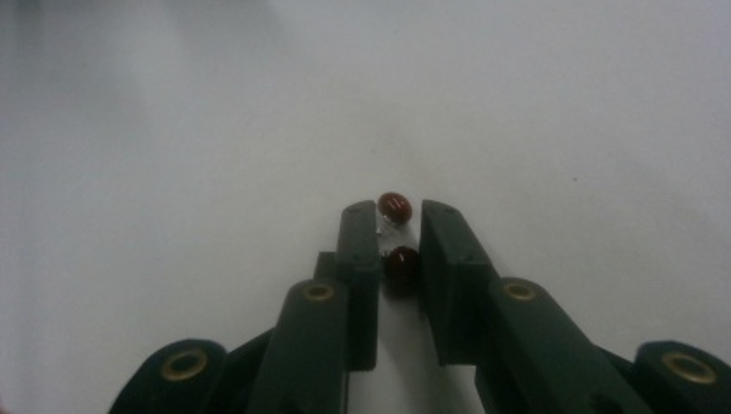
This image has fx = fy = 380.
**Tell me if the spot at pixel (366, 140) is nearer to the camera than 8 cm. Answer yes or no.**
no

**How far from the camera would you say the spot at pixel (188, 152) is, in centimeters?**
Estimated at 13.9 cm.

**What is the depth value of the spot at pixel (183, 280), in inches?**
Somewhere near 4.4 in.

